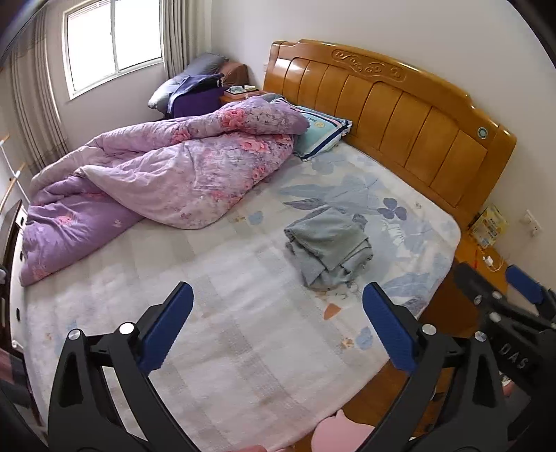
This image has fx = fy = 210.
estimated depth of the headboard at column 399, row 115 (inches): 33
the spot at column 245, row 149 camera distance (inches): 31
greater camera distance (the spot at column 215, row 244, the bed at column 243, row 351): spot at column 215, row 244
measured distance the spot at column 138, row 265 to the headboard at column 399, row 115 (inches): 52
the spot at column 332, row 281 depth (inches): 23
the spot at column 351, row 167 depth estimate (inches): 40
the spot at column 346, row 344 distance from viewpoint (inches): 19
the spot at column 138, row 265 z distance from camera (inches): 24
